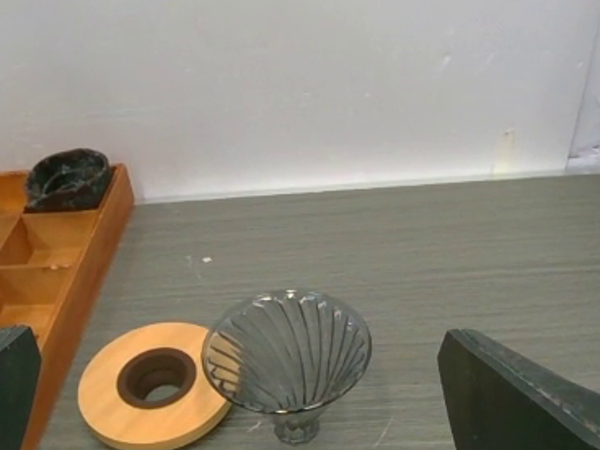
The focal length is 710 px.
**I need to know which is nearer the camera, the spot at 527,405 or the spot at 49,330.
a. the spot at 527,405
b. the spot at 49,330**
a.

**I need to know which is nearer the camera, the spot at 400,351 or the spot at 134,56.
a. the spot at 400,351
b. the spot at 134,56**
a.

**I need to know which is nearer the camera, the spot at 339,198 or the spot at 95,426.
a. the spot at 95,426
b. the spot at 339,198**
a.

**Depth estimate for the spot at 194,279, please.
a. 42.5cm
b. 64.8cm**
b.

**What is the Euclidean distance between the spot at 134,56 and the spot at 339,198?
a. 35.6cm
b. 17.9cm
c. 50.2cm
d. 25.2cm**
d.

**How far apart, point to point, are the spot at 400,351 and the spot at 95,426?
a. 23.7cm
b. 12.2cm**
a.

**Q: distance between the spot at 527,405 and the spot at 194,279?
a. 11.6cm
b. 25.4cm
c. 122.6cm
d. 55.8cm**
d.

